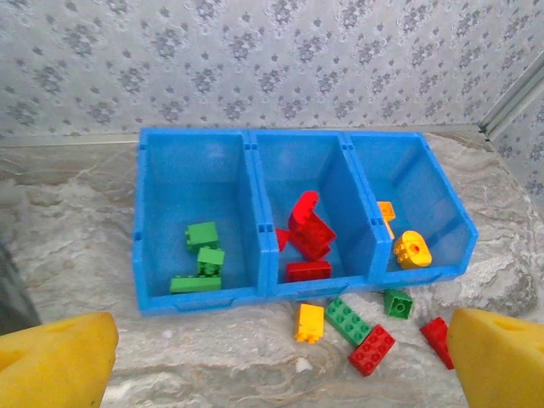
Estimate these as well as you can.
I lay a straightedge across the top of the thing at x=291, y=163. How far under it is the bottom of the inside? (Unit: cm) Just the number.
11

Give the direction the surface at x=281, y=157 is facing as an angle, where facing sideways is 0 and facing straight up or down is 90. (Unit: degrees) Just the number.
3

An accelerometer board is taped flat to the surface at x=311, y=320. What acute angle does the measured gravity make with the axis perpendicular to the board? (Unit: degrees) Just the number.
2

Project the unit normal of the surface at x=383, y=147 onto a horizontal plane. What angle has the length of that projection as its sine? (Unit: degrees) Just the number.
86

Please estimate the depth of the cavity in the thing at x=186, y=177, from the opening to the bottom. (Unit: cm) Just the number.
11

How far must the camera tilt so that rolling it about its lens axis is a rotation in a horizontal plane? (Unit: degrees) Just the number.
36

